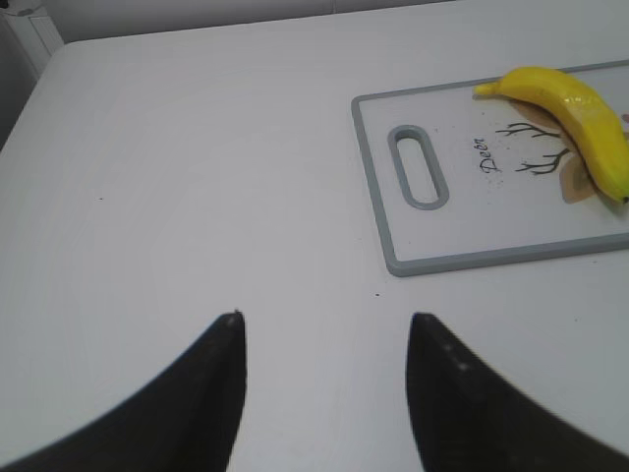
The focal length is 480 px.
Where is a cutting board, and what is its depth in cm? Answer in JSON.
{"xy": [479, 182], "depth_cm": 43.4}
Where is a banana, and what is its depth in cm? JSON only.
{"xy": [593, 125], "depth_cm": 42.3}
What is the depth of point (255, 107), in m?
0.539
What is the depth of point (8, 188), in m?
0.493
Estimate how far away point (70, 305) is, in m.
0.399
